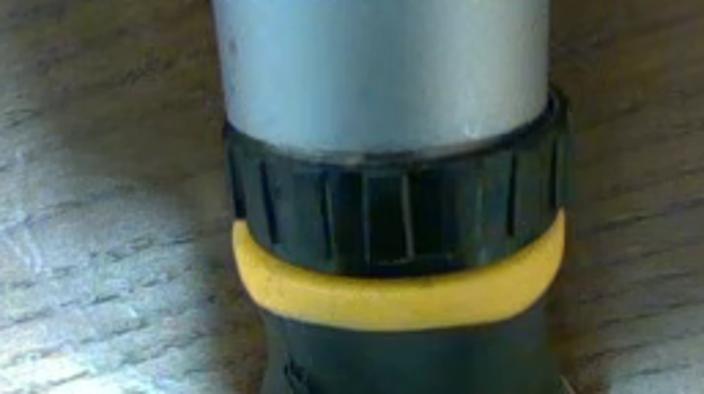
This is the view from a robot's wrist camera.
Query: For this image, determine the depth of the spot at (39,146). Answer in a sentence.
Result: The spot at (39,146) has a depth from the camera of 0.078 meters.
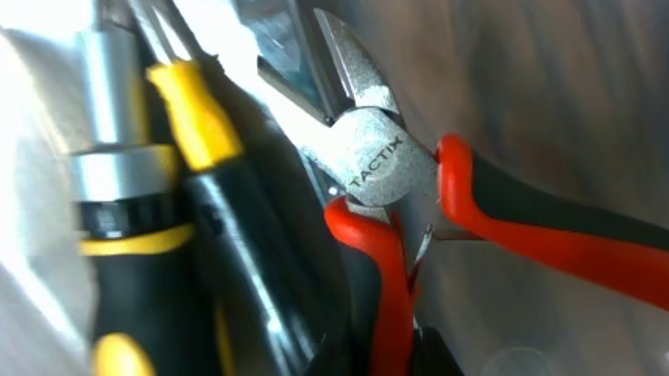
Query: For this image, determine the depth of the spot at (201,266). Answer in a sentence.
Result: The spot at (201,266) has a depth from the camera of 0.122 meters.
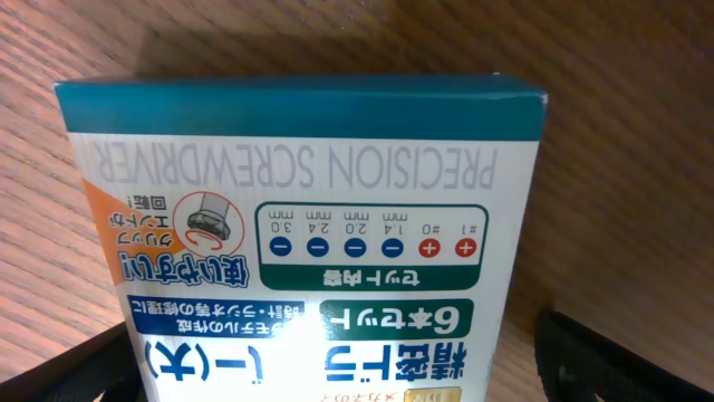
Query: For this image, determine the depth of the spot at (167,280). Answer in a sentence.
Result: The spot at (167,280) has a depth from the camera of 0.065 meters.
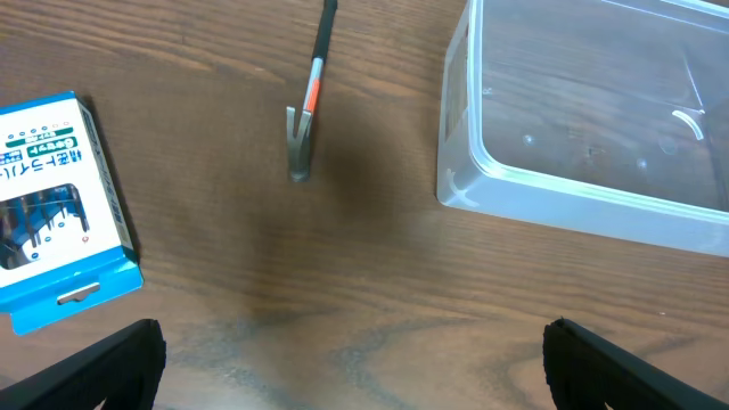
Query: For this image, determine the depth of the spot at (688,43). Answer in a sentence.
Result: The spot at (688,43) has a depth from the camera of 0.321 meters.
